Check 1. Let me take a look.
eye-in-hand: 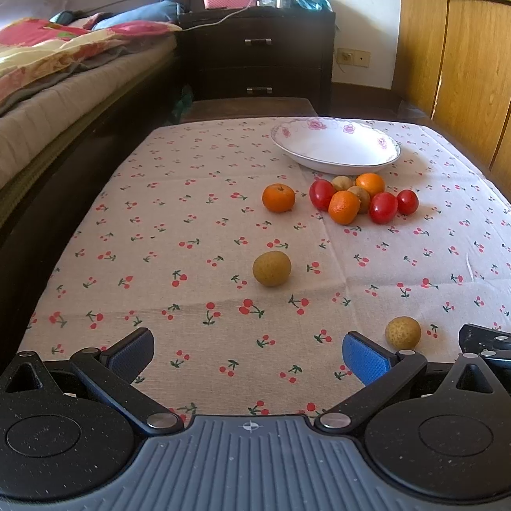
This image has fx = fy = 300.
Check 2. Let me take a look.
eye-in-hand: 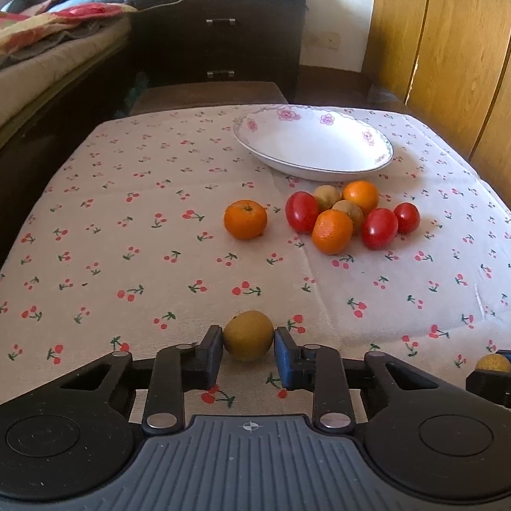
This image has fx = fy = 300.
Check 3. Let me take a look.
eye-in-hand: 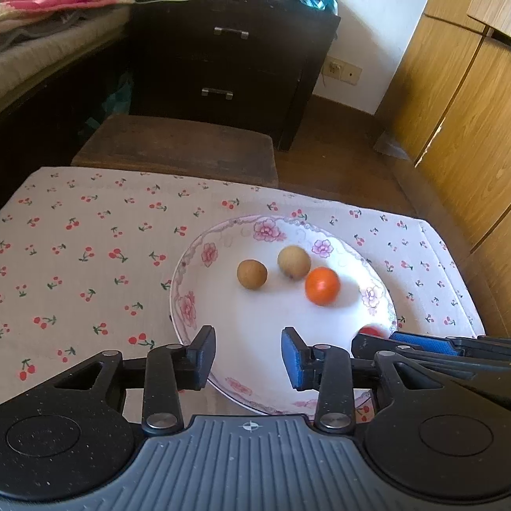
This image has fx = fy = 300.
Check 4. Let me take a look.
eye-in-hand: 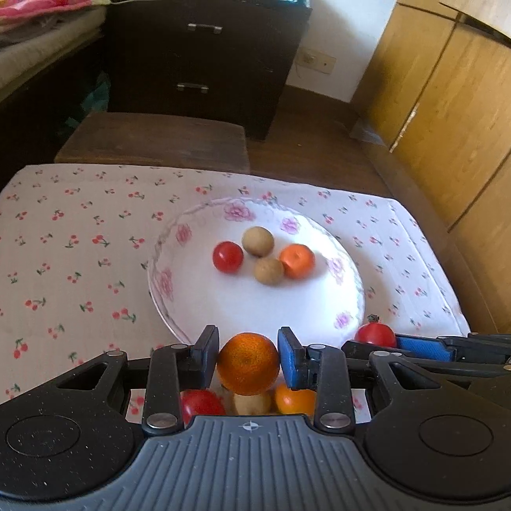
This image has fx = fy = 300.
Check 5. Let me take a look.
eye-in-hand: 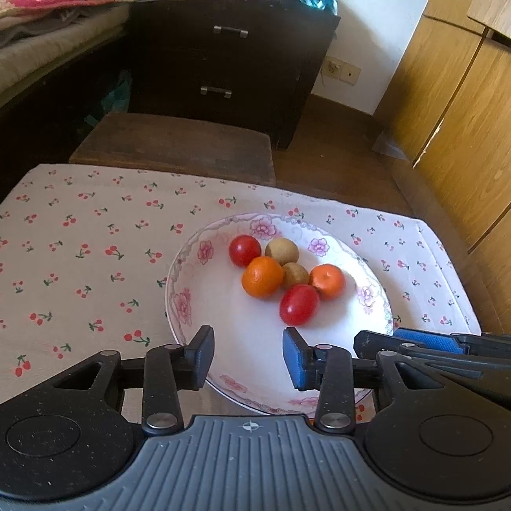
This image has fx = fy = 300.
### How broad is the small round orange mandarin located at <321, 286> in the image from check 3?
Roughly 1.2 in

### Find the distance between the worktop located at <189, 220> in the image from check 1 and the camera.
Roughly 11.7 in

